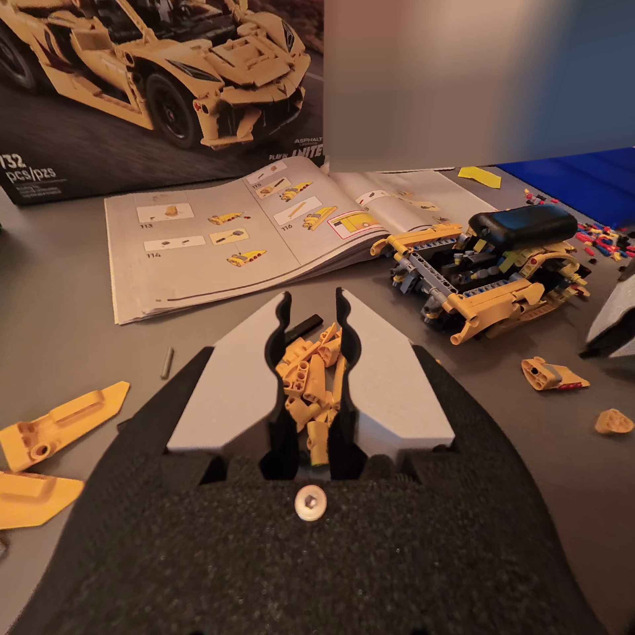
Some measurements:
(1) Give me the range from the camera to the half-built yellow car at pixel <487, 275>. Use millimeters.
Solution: 242 millimeters.
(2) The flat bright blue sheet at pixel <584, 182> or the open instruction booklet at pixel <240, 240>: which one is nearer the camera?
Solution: The open instruction booklet.
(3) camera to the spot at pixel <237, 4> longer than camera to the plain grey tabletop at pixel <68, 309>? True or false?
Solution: True.
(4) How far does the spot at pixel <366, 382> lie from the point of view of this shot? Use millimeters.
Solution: 80 millimeters.
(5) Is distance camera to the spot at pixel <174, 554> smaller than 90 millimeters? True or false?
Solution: True.
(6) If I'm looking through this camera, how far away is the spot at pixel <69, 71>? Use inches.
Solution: 9.0 inches.
